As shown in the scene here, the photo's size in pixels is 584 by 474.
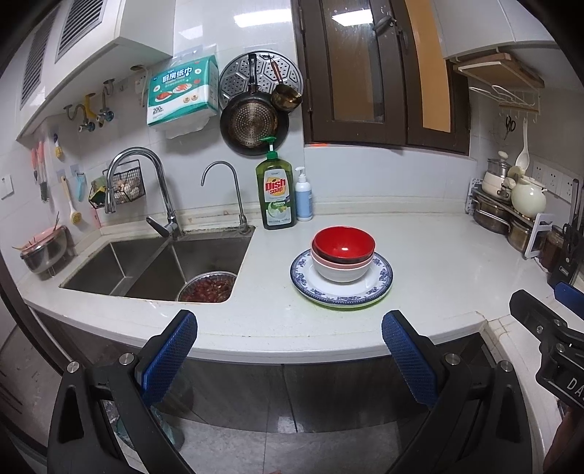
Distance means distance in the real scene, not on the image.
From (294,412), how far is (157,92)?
108.8 cm

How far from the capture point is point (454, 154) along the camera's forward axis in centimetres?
68.3

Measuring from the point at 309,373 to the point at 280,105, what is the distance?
69.0cm

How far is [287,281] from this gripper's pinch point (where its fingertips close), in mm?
351

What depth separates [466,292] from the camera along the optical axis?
37.1 centimetres

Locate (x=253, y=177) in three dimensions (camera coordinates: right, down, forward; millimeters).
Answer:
(-126, -244, 752)

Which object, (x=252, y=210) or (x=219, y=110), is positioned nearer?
(x=219, y=110)

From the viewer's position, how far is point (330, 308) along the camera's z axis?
0.398m

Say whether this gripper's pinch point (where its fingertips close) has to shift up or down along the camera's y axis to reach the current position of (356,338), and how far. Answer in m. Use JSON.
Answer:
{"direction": "down", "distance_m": 0.113}

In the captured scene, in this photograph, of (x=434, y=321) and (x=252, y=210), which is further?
(x=252, y=210)

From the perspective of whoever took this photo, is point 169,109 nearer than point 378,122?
Yes

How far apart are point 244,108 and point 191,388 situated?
82.7 centimetres

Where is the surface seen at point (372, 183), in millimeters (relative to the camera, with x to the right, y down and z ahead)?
(302, -228, 747)

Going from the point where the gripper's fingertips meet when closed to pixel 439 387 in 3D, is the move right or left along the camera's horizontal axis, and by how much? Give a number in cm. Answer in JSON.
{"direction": "right", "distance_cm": 5.1}

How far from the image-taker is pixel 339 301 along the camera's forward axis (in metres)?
0.379

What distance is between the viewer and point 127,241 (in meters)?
0.815

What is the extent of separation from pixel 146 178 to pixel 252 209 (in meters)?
0.478

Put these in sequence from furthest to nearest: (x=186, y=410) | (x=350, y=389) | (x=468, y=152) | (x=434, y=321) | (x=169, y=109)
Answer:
(x=468, y=152)
(x=186, y=410)
(x=169, y=109)
(x=350, y=389)
(x=434, y=321)

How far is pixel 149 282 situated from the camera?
1.987ft

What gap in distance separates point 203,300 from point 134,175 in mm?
587

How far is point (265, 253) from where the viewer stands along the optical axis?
23.13 inches

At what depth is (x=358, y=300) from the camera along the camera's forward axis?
373 mm

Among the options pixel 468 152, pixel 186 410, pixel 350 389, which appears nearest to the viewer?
pixel 350 389

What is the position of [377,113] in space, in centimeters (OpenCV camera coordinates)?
(31.8, -48.1, 65.5)

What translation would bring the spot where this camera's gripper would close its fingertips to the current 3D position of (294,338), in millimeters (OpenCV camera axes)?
(9, 115, 214)

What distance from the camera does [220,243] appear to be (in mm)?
743

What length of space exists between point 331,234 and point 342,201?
1.162ft
